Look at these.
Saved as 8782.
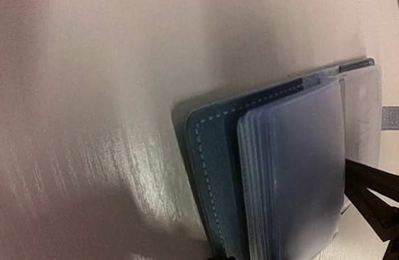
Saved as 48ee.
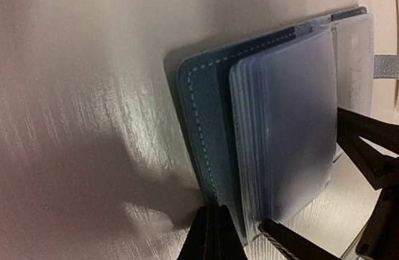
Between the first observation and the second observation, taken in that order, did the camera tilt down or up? down
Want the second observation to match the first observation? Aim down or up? up
